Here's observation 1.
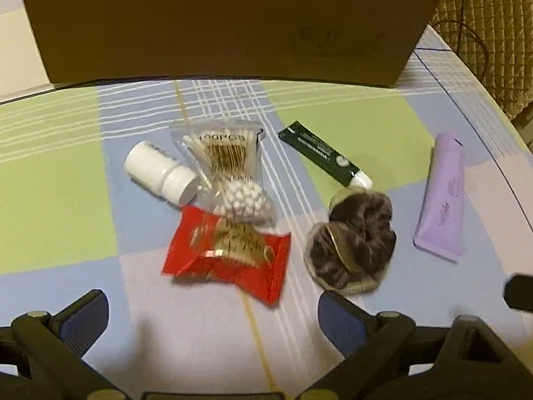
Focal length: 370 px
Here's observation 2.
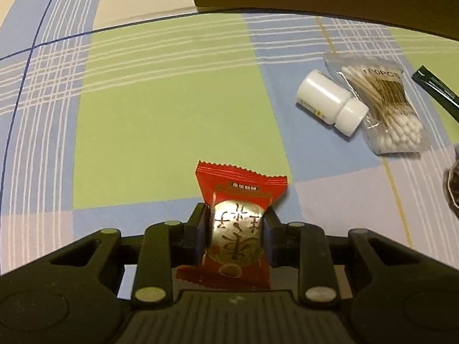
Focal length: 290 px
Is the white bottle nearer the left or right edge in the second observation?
right

